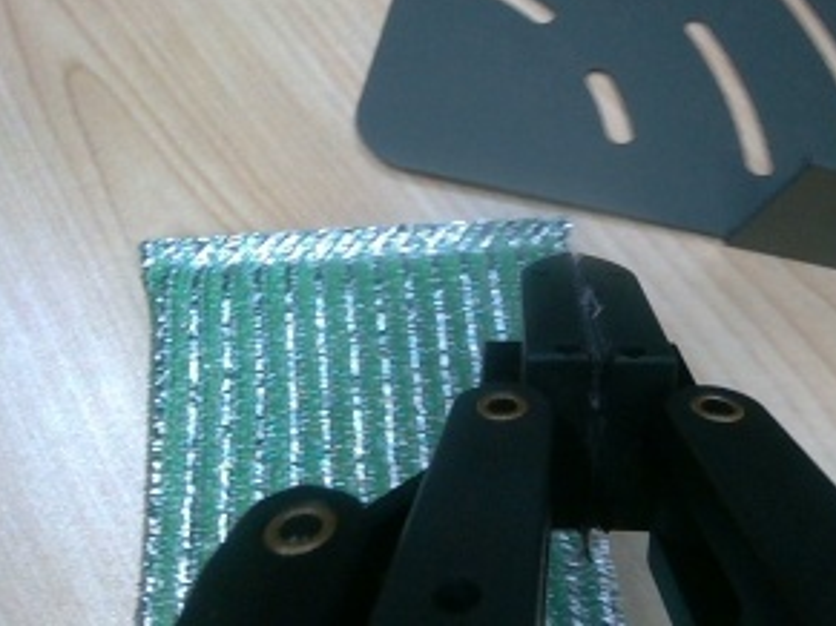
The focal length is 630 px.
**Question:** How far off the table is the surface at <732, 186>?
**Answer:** Its height is 0mm.

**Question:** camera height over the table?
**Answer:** The camera is at 141mm.

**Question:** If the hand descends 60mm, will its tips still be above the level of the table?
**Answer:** no

